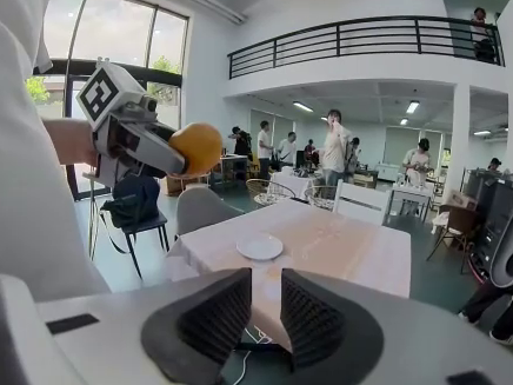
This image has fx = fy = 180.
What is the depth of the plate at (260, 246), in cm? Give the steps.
Actual span ≈ 15.8 cm
Edge pixels: (235, 247), (282, 247)
Span in the image = 282 − 235 = 47 px
Distance from the camera = focal length × actual span / span in the image = 180 × 15.8 / 47 = 60.5 cm
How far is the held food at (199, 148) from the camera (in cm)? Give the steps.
Actual span ≈ 6.4 cm
Edge pixels: (187, 125), (210, 170)
Span in the image = √((210 − 187)² + (170 − 125)²) = 51 px
Distance from the camera = focal length × actual span / span in the image = 180 × 6.4 / 51 = 22.6 cm
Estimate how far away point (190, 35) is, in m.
3.600
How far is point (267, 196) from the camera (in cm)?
208.3
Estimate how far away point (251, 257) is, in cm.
52.3
